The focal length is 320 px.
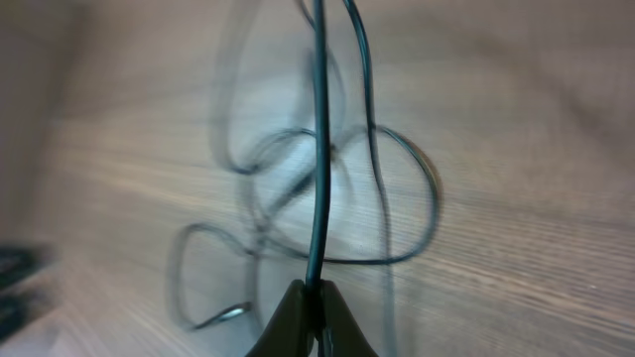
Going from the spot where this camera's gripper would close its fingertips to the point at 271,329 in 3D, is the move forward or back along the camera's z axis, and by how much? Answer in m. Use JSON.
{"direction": "back", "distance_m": 0.031}

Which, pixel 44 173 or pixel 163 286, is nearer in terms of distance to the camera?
pixel 163 286

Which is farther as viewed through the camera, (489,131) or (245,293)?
(245,293)

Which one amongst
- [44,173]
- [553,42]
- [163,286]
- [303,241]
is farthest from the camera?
[44,173]

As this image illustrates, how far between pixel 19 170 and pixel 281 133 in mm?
705

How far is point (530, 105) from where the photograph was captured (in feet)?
0.662

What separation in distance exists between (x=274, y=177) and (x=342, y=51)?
133mm

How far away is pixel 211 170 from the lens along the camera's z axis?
0.361m

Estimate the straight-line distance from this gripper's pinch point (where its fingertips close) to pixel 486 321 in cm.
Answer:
15.1

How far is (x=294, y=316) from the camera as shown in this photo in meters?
0.069

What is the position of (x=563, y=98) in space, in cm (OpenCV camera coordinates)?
(15.1, -4.8, 19.3)

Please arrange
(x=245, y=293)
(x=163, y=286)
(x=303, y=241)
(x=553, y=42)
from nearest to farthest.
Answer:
(x=553, y=42) < (x=303, y=241) < (x=245, y=293) < (x=163, y=286)

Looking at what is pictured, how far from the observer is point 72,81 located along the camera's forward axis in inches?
26.61

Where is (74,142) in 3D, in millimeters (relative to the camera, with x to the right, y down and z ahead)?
(-453, -67, 603)

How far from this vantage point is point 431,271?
214 mm

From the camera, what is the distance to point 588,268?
0.171 metres

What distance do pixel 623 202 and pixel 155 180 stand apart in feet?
1.475

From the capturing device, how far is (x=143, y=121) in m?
0.472

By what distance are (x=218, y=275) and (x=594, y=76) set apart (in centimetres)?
33.2

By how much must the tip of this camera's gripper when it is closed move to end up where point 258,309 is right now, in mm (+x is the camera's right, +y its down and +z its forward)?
(-50, 83, 191)

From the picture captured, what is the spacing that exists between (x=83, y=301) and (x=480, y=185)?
1.770 feet

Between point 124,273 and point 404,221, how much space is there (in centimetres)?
37.6

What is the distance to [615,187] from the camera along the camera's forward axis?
6.76 inches

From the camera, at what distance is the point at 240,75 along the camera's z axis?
14.51 inches

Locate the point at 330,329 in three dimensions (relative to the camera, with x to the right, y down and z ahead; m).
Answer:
(0.003, 0.030, 0.064)

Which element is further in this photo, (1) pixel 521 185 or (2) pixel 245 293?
(2) pixel 245 293

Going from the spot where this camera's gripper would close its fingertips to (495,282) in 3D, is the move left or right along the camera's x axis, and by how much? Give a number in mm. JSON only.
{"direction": "right", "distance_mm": 110}
